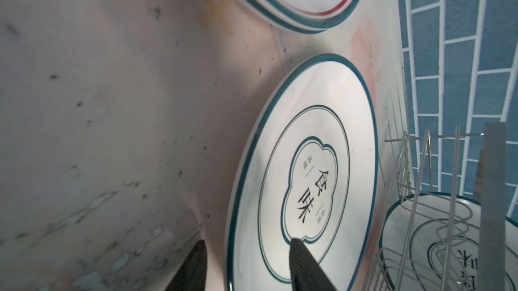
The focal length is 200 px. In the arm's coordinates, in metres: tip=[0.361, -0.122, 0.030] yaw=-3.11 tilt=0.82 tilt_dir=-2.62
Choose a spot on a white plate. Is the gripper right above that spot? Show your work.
White plate: at (427, 237)
Spot straight below the gripper: (234, 240)
Gap right in the image: about 0.294 m
Gap up in the image: about -0.099 m
Image right, in the arm's axes = (cos(yaw), sin(yaw)) = (cos(-3.11), sin(-3.11)) = (-1.000, -0.032)
Image up, in the arm's axes = (-sin(yaw), cos(yaw)) = (0.032, -1.000)
Move = gap right * image right + gap up * image up = 0.294 * (-1.000, -0.032) + (-0.099) * (0.032, -1.000) = (-0.297, 0.090) m
Target = tip + move = (0.361, -0.122) + (-0.297, 0.090) = (0.064, -0.032) m
Length of the move = sqrt((-0.297)^2 + 0.090^2) = 0.310 m
Lined up (within 0.02 m)? 0.310 >= 0.02, so no
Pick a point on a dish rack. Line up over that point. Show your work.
Dish rack: at (454, 281)
Spot straight below the gripper: (234, 240)
Gap right in the image: about 0.275 m
Gap up in the image: about -0.132 m
Image right, in the arm's axes = (cos(yaw), sin(yaw)) = (cos(-3.11), sin(-3.11)) = (-1.000, -0.032)
Image up, in the arm's axes = (-sin(yaw), cos(yaw)) = (0.032, -1.000)
Move = gap right * image right + gap up * image up = 0.275 * (-1.000, -0.032) + (-0.132) * (0.032, -1.000) = (-0.279, 0.123) m
Target = tip + move = (0.361, -0.122) + (-0.279, 0.123) = (0.082, 0.001) m
Length of the move = sqrt((-0.279)^2 + 0.123^2) = 0.305 m
Already lined up (within 0.02 m)? 0.305 >= 0.02, so no
